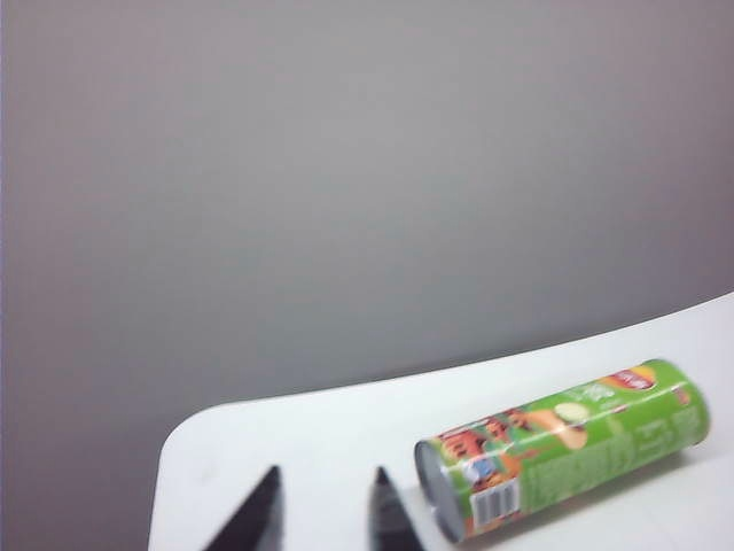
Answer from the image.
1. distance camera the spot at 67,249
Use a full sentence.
The estimated depth of the spot at 67,249 from the camera is 71.5 centimeters.
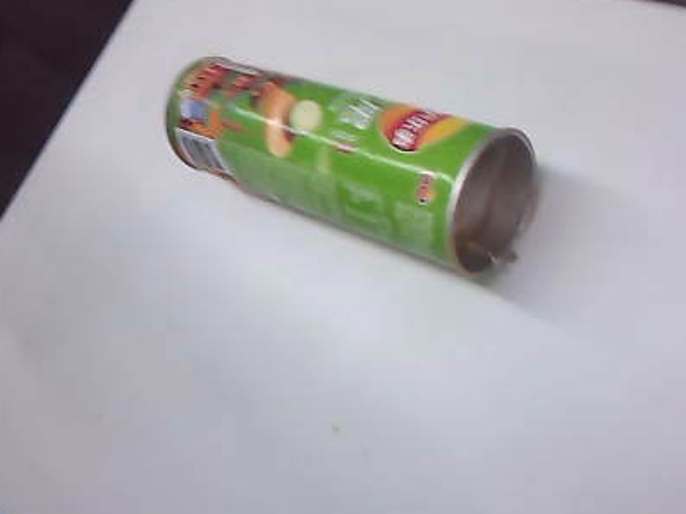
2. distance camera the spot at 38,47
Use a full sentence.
The estimated depth of the spot at 38,47 from the camera is 210.0 centimeters.
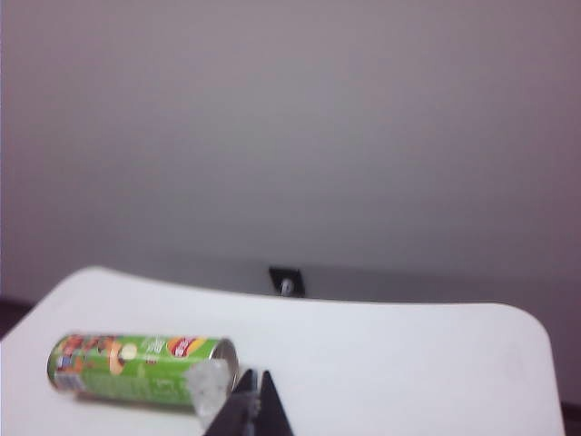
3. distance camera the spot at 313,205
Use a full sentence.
The estimated depth of the spot at 313,205 from the camera is 88.5 centimeters.
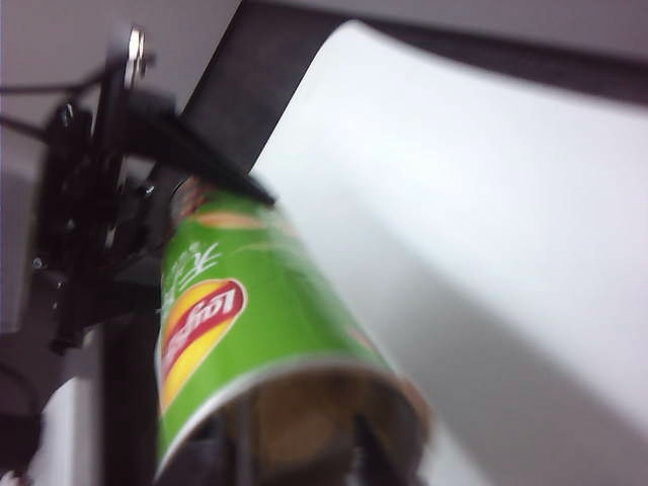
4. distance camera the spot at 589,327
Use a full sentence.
The estimated depth of the spot at 589,327 from the camera is 22.5 centimeters.
